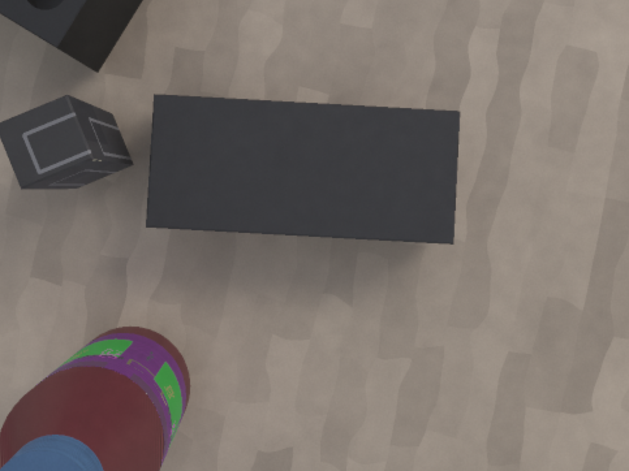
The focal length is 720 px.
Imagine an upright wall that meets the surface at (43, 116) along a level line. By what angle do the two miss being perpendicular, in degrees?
0°
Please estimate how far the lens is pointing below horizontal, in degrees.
85°
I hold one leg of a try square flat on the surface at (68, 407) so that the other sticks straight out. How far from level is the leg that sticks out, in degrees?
30°
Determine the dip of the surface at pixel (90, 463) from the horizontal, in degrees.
89°
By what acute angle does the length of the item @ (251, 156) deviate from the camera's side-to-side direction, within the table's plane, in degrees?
3°
